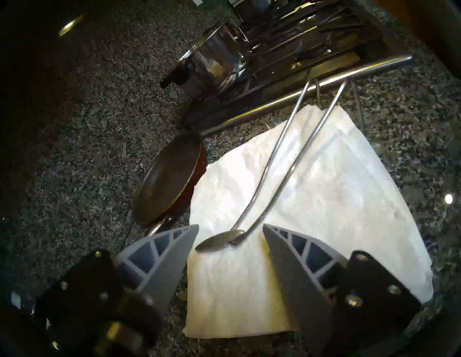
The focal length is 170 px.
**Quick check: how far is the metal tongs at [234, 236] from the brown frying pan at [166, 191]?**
24.5 cm

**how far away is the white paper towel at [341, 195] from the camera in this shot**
10.8 cm

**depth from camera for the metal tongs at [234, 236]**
14.6 cm

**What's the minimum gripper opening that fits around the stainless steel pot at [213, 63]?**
10.8 cm

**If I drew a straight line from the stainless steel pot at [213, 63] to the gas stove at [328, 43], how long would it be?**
21.4 cm

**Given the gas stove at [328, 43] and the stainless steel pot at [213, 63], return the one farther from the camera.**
The stainless steel pot

